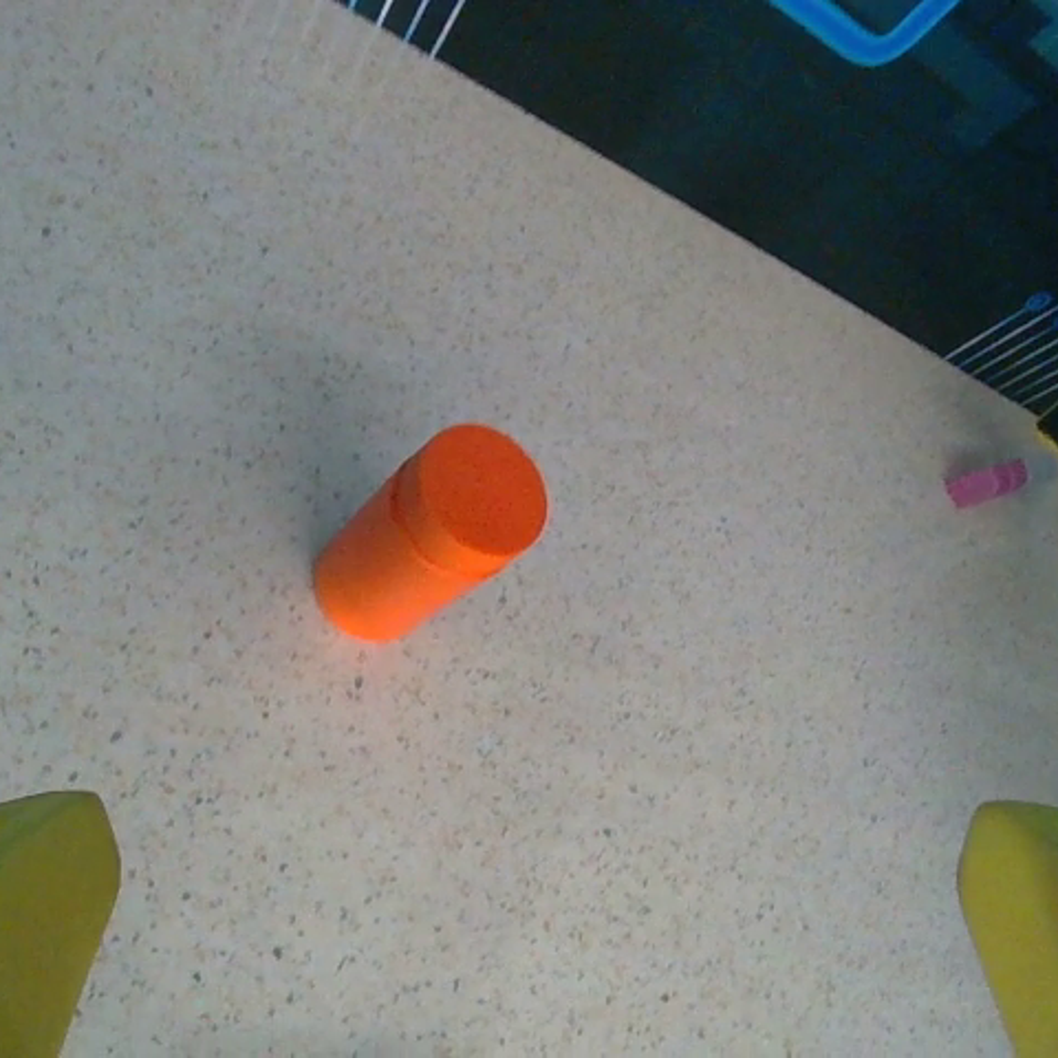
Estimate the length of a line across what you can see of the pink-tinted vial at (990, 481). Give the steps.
Real size ≈ 6.1 cm
Edge pixels: (948, 496), (1027, 470)
Size in pixels = √((1027 - 948)² + (496 - 470)²) = 83 px
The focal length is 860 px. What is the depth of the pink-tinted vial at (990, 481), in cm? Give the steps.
Distance from the camera = focal length × real size / size in pixels = 860 × 6.1 / 83 = 63.2 cm
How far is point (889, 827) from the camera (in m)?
0.494
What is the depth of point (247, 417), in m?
0.381
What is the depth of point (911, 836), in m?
0.501
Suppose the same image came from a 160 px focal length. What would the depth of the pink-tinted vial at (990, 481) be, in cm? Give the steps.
Distance from the camera = focal length × real size / size in pixels = 160 × 6.1 / 83 = 11.8 cm
